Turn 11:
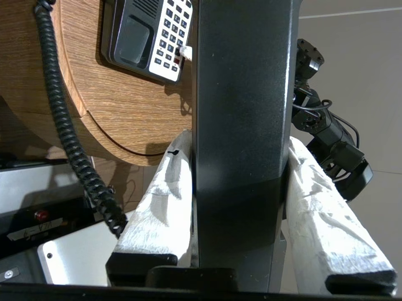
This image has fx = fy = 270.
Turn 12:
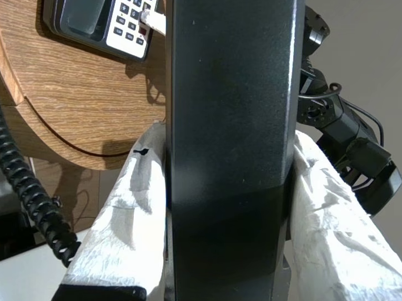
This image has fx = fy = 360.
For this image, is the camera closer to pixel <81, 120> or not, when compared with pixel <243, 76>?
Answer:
no
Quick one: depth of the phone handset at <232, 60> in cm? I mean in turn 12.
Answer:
around 11.1 centimetres
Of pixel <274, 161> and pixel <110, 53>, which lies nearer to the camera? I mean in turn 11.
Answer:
pixel <274, 161>
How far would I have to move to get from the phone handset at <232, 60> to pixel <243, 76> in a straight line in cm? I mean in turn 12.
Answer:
around 0.6 centimetres
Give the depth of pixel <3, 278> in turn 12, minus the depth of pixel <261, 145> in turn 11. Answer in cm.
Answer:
37.9 centimetres
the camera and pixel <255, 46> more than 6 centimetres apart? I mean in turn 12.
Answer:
yes
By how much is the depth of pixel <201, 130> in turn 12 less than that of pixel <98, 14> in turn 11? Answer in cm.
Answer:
22.0 centimetres
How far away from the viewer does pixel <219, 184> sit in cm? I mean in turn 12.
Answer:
around 12.2 centimetres
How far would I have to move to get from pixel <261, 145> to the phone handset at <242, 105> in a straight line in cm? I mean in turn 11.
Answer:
around 2.0 centimetres
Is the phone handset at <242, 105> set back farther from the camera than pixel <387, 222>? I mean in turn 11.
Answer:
no
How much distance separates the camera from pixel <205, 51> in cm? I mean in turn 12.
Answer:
around 11.1 centimetres
